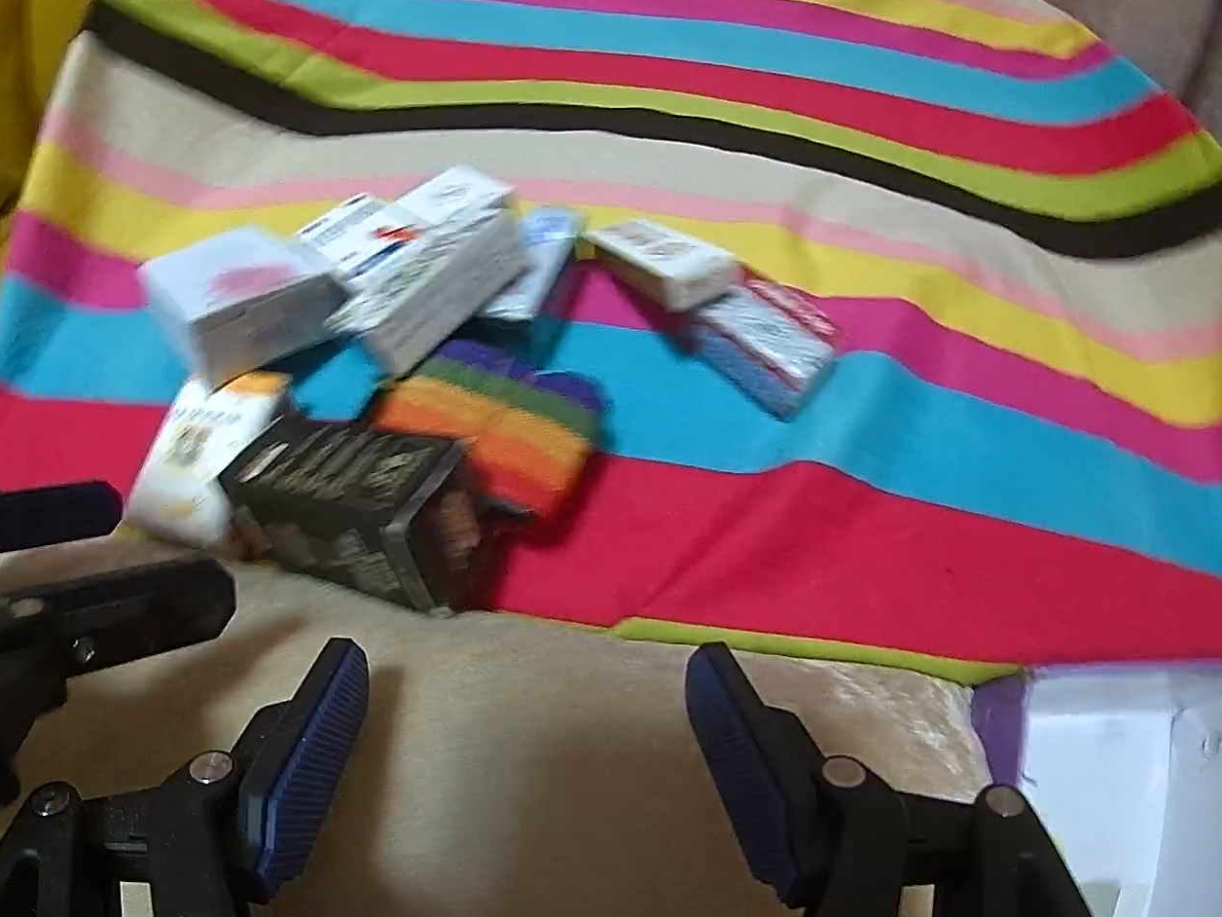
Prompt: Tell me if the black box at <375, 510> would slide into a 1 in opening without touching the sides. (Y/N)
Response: N

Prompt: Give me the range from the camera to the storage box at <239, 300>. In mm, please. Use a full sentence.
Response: The storage box at <239, 300> lies at roughly 201 mm from the camera.

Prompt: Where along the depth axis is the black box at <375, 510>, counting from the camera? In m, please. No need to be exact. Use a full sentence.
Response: The black box at <375, 510> lies at roughly 0.15 m from the camera.

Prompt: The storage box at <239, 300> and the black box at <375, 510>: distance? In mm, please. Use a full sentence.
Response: The direct distance between the storage box at <239, 300> and the black box at <375, 510> works out to 117 mm.

